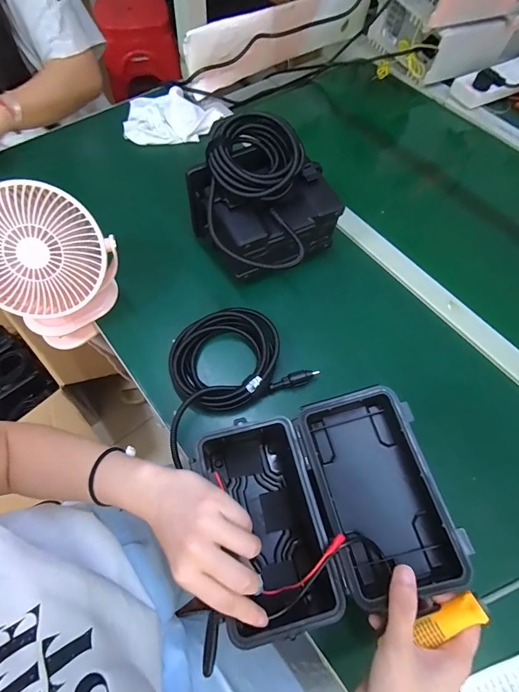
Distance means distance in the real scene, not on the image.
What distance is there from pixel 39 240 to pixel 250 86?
686 mm

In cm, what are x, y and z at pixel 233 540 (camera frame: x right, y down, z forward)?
(-2.2, 15.8, 28.6)

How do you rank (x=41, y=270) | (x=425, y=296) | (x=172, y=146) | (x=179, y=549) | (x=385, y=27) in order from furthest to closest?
(x=385, y=27), (x=172, y=146), (x=425, y=296), (x=41, y=270), (x=179, y=549)

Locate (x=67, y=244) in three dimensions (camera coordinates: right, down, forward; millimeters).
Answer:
(-223, -117, 405)

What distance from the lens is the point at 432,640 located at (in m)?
0.284

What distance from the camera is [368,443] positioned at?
374 mm

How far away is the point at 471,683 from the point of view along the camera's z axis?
34.5cm

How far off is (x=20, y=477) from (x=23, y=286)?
0.212m

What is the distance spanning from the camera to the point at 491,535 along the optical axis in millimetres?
438

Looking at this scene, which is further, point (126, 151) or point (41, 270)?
point (126, 151)

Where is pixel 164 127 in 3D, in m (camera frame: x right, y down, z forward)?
(-0.176, -0.403, 0.653)

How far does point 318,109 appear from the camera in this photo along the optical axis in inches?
35.32

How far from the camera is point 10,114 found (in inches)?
23.52

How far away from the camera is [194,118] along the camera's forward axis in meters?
0.654

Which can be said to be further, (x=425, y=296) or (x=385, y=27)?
(x=385, y=27)

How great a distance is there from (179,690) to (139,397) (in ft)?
2.680

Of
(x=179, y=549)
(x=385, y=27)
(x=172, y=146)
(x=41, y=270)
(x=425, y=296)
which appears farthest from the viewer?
(x=385, y=27)

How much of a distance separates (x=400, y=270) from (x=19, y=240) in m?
0.494

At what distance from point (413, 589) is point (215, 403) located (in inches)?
10.09

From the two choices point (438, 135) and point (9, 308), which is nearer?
point (9, 308)

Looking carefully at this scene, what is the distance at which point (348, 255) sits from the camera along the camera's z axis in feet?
1.732

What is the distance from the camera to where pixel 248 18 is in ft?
2.142

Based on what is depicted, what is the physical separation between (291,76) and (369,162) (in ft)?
0.905
